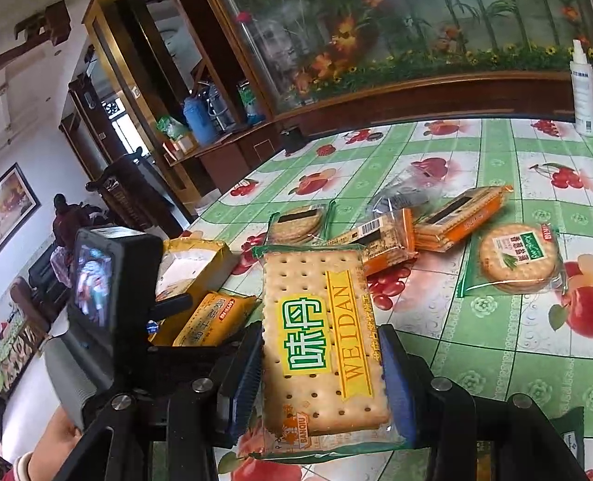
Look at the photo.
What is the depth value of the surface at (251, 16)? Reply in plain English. It's about 116 cm away.
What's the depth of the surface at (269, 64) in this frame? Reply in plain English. The depth is 136 cm.
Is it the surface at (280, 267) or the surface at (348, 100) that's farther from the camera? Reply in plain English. The surface at (348, 100) is the more distant one.
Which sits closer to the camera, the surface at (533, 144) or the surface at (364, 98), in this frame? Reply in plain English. That's the surface at (533, 144).
